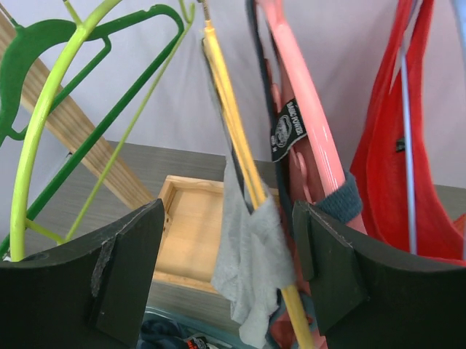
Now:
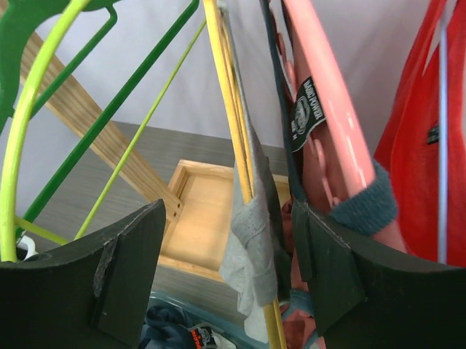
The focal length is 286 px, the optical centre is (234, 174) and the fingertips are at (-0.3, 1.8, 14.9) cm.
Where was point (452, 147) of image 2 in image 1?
[416, 155]
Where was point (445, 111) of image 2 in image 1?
[409, 124]
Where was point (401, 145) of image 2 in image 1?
[374, 154]
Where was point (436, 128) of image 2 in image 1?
[402, 138]
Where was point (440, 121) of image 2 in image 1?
[405, 133]
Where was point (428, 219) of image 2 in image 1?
[401, 217]
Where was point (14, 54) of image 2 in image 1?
[17, 78]
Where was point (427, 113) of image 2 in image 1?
[395, 126]
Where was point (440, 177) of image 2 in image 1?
[407, 180]
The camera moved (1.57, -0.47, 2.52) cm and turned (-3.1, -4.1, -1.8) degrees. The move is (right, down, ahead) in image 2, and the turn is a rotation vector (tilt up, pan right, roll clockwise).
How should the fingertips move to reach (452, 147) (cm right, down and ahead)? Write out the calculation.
Same point in image 1: (416, 155)
Lens distortion: small
Without the rotation = (416, 155) rotated by (3.1, 4.1, 1.8) degrees = (448, 144)
Shift in x = 448 − 452 = -4 px, too small to triangulate
Depth by eye ≈ 21.1 cm
Right of the camera ≈ 16.4 cm
Down from the camera ≈ -2.0 cm
Offset = (right, down, depth) − fingertips = (16.4, -2.0, 21.1) − (-0.3, 1.8, 14.9) = (16.7, -3.8, 6.2) cm
Between the fingers? no
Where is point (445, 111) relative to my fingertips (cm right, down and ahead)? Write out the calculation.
Same point in image 1: (409, 124)
Lens distortion: small
Without the rotation = (409, 124) rotated by (3.1, 4.1, 1.8) degrees = (442, 111)
Shift in x = 442 − 445 = -3 px, too small to triangulate
Depth by eye ≈ 22.2 cm
Right of the camera ≈ 16.7 cm
Down from the camera ≈ -4.9 cm
Offset = (right, down, depth) − fingertips = (16.7, -4.9, 22.2) − (-0.3, 1.8, 14.9) = (17.0, -6.7, 7.3) cm
Between the fingers? no
